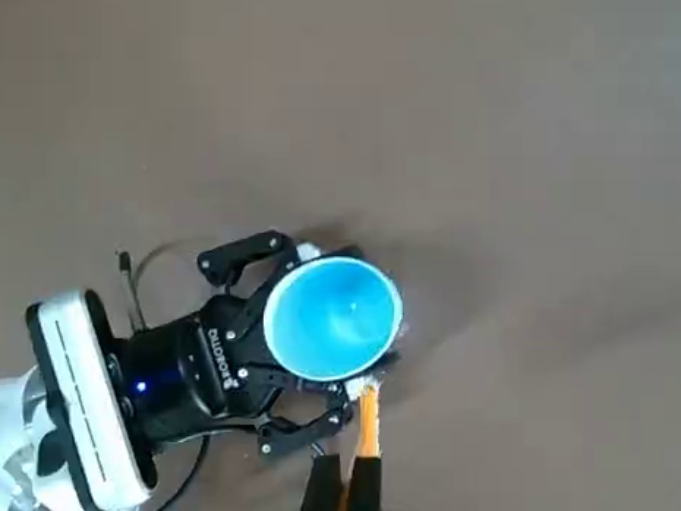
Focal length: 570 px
the surface at (629,242) distance to camera: 35.6 cm
closer: the surface at (114,412) or the surface at (406,154): The surface at (114,412)
the surface at (382,442) depth: 40.5 cm
the surface at (407,46) / the surface at (114,412) distance: 30.1 cm
estimated depth of the surface at (229,316): 37.3 cm
depth reading for the surface at (596,429): 36.1 cm
